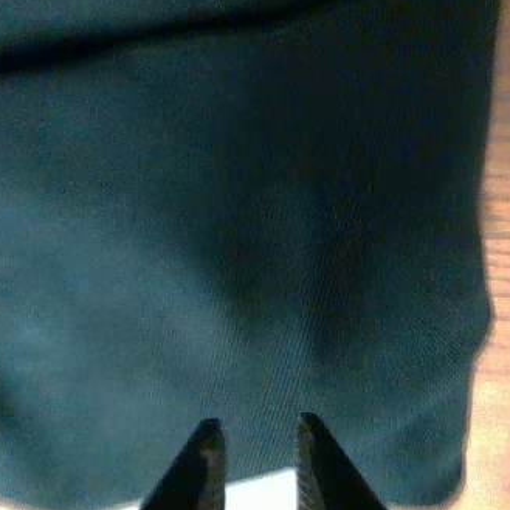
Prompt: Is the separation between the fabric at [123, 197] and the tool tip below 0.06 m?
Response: nope

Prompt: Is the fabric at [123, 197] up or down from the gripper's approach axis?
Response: up

